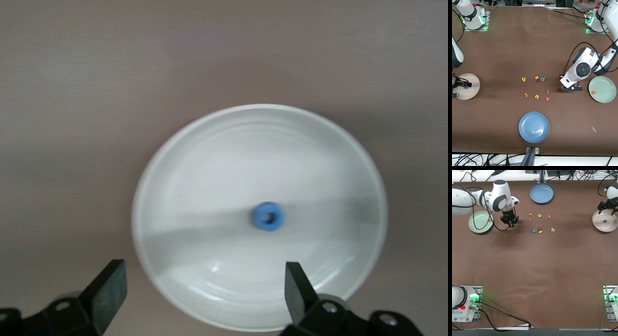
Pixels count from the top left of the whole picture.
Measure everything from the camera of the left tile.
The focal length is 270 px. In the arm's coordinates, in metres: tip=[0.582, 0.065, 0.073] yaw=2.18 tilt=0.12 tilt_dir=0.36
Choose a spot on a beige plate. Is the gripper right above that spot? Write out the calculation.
Beige plate: pixel (210, 175)
Spot straight below the gripper: (214, 218)
Error right in the picture ≈ -0.003 m
Error up in the picture ≈ 0.040 m
Picture right, in the arm's axes = (cos(yaw), sin(yaw)) = (cos(2.18), sin(2.18)) = (-0.572, 0.820)
Picture up, in the arm's axes = (-sin(yaw), cos(yaw)) = (-0.820, -0.572)
Move = error right × picture right + error up × picture up = -0.003 × (-0.572, 0.820) + 0.040 × (-0.820, -0.572) = (-0.031, -0.025) m
Target = tip + move = (0.582, 0.065) + (-0.031, -0.025) = (0.551, 0.040) m
Length of the move = √((-0.031)² + (-0.025)²) = 0.040 m
Lined up (within 0.02 m)? 0.040 ≥ 0.02, so no
